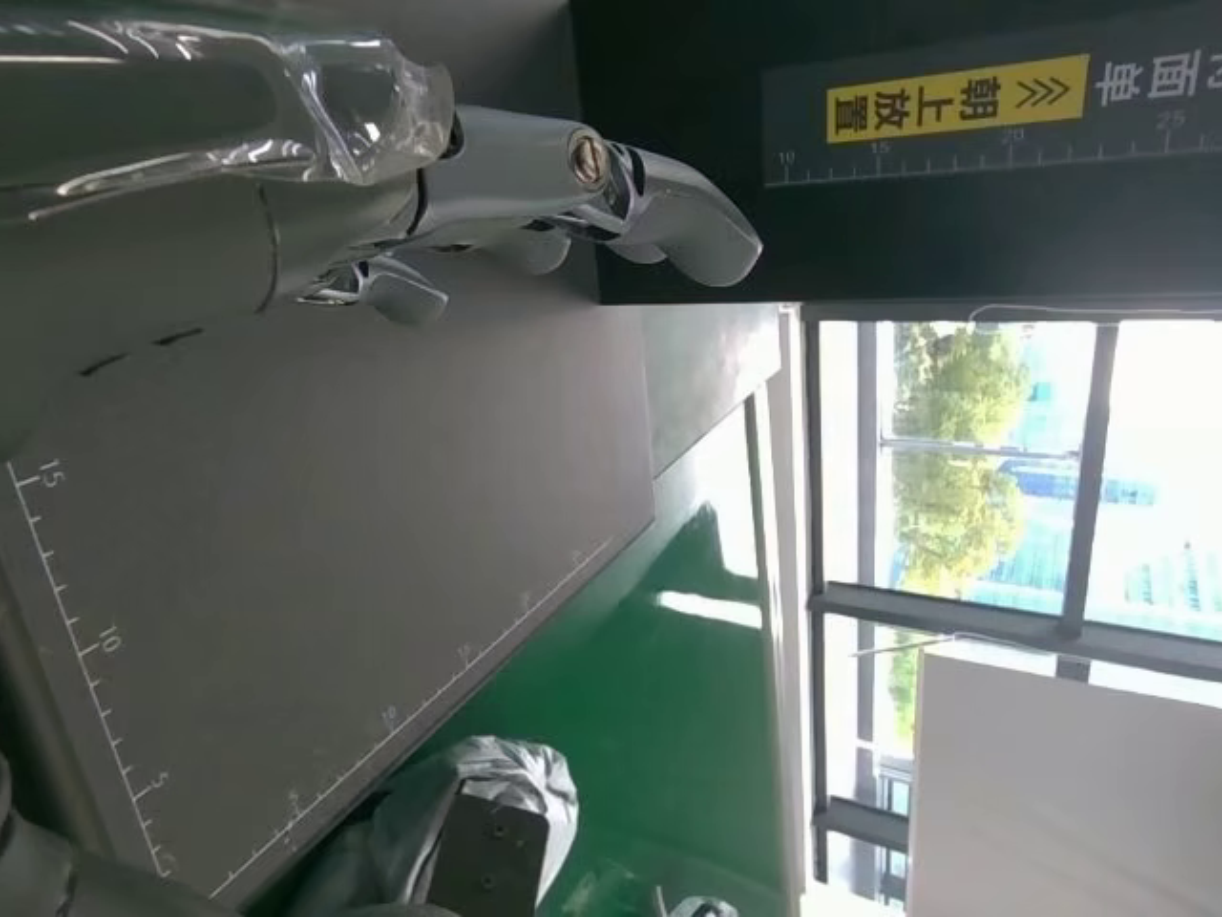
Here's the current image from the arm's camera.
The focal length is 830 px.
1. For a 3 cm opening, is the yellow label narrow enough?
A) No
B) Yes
B)
